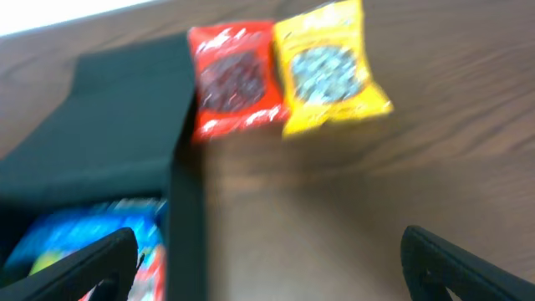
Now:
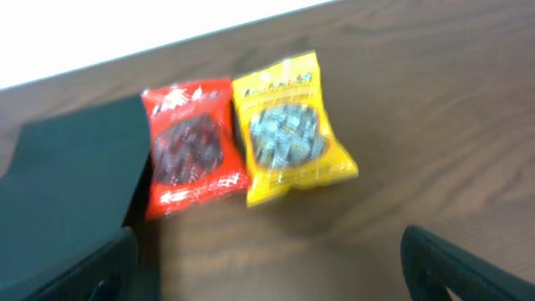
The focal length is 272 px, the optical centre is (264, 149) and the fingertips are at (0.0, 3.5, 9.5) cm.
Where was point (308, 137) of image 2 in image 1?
[346, 77]
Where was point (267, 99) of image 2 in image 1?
[307, 41]
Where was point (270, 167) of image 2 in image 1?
[308, 102]
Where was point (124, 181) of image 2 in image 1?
[175, 106]
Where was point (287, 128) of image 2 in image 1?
[326, 68]
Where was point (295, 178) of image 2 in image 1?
[331, 113]
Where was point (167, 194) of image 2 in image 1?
[212, 121]
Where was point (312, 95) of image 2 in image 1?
[351, 39]
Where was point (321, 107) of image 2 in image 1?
[360, 50]
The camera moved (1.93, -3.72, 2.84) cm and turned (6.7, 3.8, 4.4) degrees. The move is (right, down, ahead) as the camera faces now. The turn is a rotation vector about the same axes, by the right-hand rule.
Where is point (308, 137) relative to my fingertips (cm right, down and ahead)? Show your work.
In image 1: (346, 77)
Lens distortion: small
Without the rotation = (346, 77) rotated by (-6.7, -3.8, -4.4) degrees = (321, 106)
Shift in y = 106 - 137 = -31 px
Pixels from centre = 106 - 149 = -43 px
Depth = (focal length * move down - pixels from centre * move ahead) / shift = (272 * (-3.72) - (-43) * 2.84) / (-31) = (-1011.84 - (-122.12)) / (-31) = -889.72 / (-31) = 28.7 cm
Right of the camera = (x - centre x) * depth / focal length = (308 - 264) * 28.7 / 272 = 4.6 cm
Down from the camera = (y - centre y) * depth / focal length = (137 - 149) * 28.7 / 272 = -1.3 cm
Offset = (right, down, depth) - fingertips = (4.6, -1.3, 28.7) - (0.0, 3.5, 9.5) = (4.6, -4.8, 19.2) cm
If I closed now, would that point be between the fingertips? no
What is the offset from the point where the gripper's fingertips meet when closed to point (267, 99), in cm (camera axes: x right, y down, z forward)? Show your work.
In image 1: (307, 41)
Lens distortion: small
Without the rotation = (307, 41) rotated by (-6.7, -3.8, -4.4) degrees = (281, 75)
Shift in y = 75 - 99 = -24 px
Pixels from centre = 75 - 149 = -74 px
Depth = (focal length * move down - pixels from centre * move ahead) / shift = (272 * (-3.72) - (-74) * 2.84) / (-24) = (-1011.84 - (-210.16)) / (-24) = -801.68 / (-24) = 33.4 cm
Right of the camera = (x - centre x) * depth / focal length = (267 - 264) * 33.4 / 272 = 0.4 cm
Down from the camera = (y - centre y) * depth / focal length = (99 - 149) * 33.4 / 272 = -6.1 cm
Offset = (right, down, depth) - fingertips = (0.4, -6.1, 33.4) - (0.0, 3.5, 9.5) = (0.4, -9.6, 23.9) cm
If I closed now, would that point be between the fingertips? no
